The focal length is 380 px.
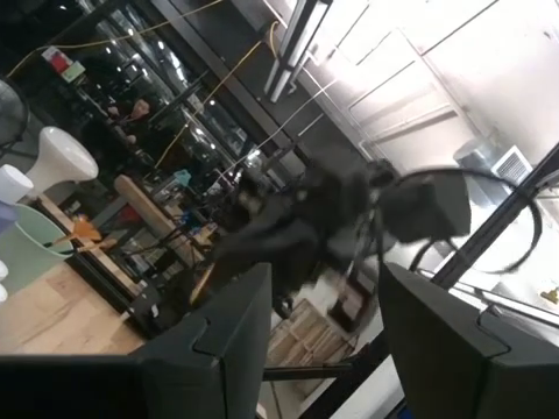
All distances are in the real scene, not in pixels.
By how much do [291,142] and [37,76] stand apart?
2805 millimetres

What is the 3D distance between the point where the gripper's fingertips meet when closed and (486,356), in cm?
5.5

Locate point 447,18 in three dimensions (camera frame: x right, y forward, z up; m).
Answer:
(1.083, 2.369, 1.232)

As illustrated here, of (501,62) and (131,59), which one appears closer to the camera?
(501,62)

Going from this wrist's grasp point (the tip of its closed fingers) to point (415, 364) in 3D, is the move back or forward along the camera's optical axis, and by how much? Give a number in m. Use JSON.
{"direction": "back", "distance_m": 0.028}

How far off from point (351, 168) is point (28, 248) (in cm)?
34.2

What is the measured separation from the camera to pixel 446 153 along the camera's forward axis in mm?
3447

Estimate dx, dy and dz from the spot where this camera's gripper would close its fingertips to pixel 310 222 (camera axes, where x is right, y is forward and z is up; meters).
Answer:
(0.011, 0.202, 0.009)

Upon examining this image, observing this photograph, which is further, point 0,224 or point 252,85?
point 252,85

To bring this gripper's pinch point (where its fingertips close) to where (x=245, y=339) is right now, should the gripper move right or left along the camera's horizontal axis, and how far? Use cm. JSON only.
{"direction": "left", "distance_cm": 2.2}

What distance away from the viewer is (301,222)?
311 mm

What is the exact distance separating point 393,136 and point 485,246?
338.3cm

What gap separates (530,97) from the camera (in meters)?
2.310

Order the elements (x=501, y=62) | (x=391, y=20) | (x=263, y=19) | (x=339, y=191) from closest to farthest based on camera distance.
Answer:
1. (x=339, y=191)
2. (x=501, y=62)
3. (x=391, y=20)
4. (x=263, y=19)

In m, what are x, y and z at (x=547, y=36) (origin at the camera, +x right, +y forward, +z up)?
(1.452, 1.960, 0.936)

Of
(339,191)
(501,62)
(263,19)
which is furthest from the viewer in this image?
(263,19)

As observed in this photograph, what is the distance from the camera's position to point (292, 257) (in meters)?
0.301

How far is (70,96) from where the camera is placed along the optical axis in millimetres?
4099

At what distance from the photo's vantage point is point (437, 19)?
2.442 metres

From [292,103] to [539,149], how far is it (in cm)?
282.8

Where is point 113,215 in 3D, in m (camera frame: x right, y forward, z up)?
(-0.921, 2.137, -0.036)

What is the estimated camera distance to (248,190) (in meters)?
0.377

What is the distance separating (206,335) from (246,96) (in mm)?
4731

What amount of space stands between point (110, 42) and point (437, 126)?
3.573 metres

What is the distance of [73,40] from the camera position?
414.8 cm

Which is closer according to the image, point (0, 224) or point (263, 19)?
point (0, 224)

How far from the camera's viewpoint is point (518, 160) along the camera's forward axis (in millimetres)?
2574
